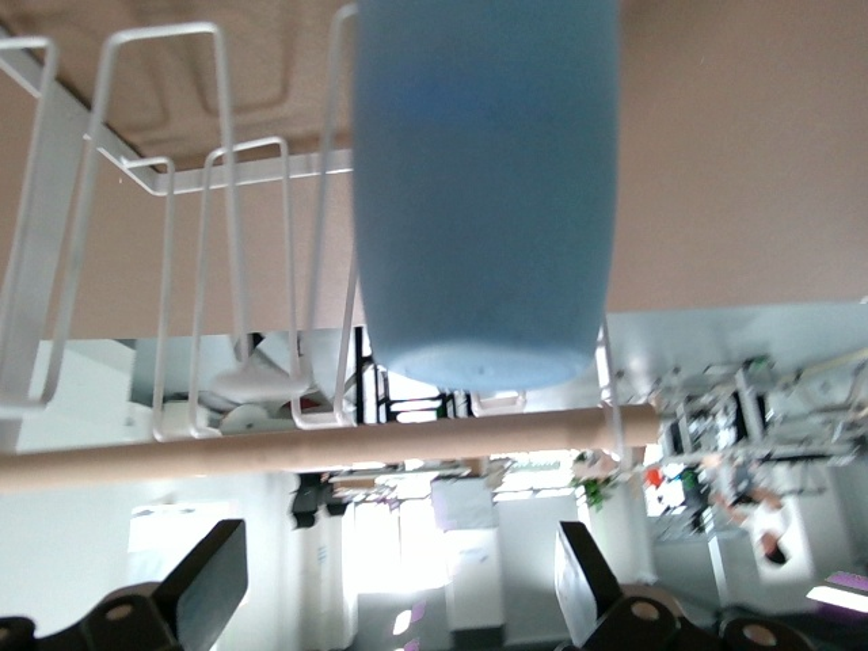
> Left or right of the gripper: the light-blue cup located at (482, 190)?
Right.
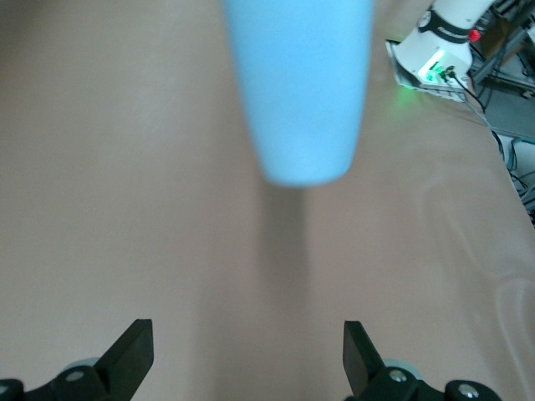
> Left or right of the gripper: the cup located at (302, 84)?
Right.
